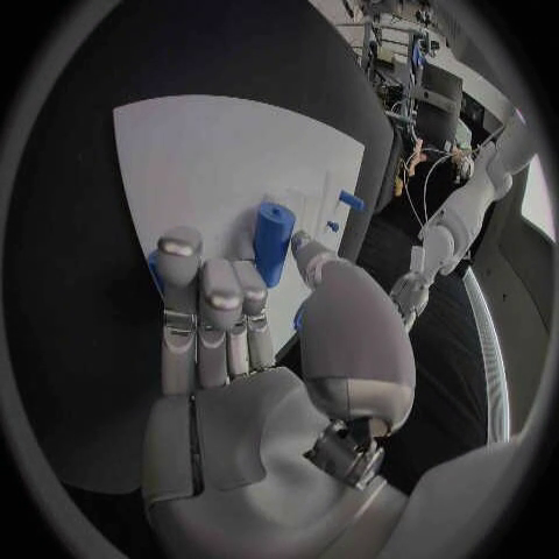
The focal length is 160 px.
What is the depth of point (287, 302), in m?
0.279
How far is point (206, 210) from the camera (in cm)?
10.7
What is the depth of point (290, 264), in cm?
22.9
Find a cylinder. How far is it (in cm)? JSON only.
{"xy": [273, 236], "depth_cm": 12.4}
